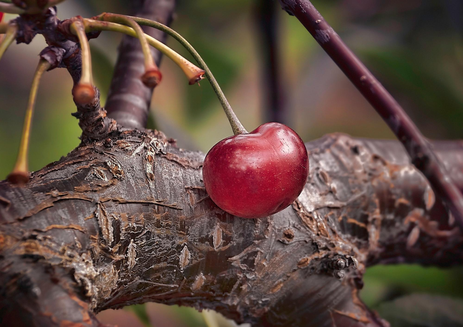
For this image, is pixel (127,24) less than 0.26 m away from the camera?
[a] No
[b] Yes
b
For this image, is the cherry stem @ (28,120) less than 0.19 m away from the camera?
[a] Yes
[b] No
a
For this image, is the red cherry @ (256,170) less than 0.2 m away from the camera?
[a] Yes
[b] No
a
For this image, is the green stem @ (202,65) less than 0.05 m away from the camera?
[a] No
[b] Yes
a
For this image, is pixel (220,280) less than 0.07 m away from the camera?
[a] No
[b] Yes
a
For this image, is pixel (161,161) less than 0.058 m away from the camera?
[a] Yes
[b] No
b
